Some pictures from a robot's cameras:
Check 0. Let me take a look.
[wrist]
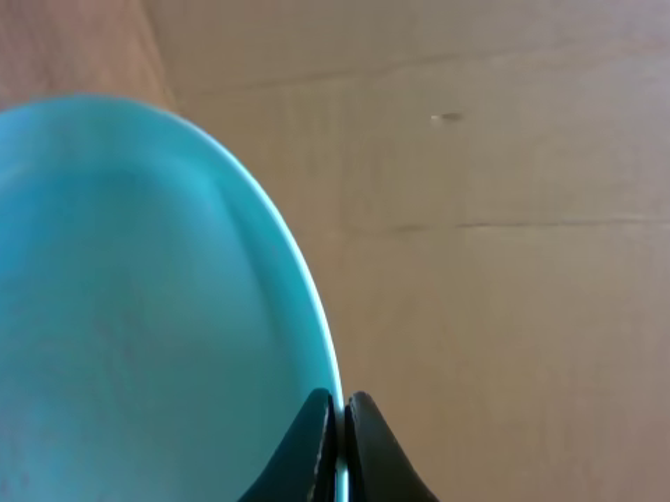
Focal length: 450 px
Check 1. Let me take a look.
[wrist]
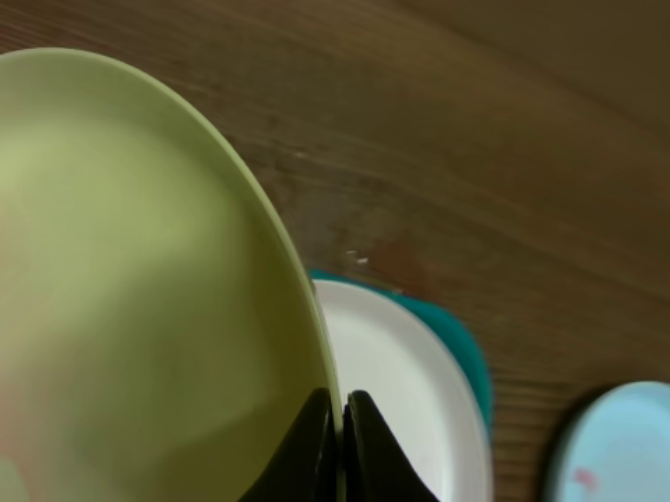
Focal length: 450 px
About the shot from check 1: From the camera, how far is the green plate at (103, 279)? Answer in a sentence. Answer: The distance between the lens and the green plate at (103, 279) is 0.131 m.
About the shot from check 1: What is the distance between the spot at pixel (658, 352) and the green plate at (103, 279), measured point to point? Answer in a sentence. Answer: Taking depth into account, the spot at pixel (658, 352) and the green plate at (103, 279) are 0.383 m apart.
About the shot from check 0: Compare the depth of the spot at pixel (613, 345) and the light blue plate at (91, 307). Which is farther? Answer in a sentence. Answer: For the spot at pixel (613, 345) versus the light blue plate at (91, 307), the deeper object is the spot at pixel (613, 345).
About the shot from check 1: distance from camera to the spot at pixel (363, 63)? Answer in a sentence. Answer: The distance from the camera to the spot at pixel (363, 63) is 0.312 m.
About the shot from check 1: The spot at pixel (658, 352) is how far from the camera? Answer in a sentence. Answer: The distance from the camera to the spot at pixel (658, 352) is 0.340 m.
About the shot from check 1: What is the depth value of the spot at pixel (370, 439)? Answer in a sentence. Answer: The spot at pixel (370, 439) appears at a camera distance of 0.070 m.
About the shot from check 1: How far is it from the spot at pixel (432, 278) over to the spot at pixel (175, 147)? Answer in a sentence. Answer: Measured point to point, the spot at pixel (432, 278) and the spot at pixel (175, 147) are 0.195 m apart.
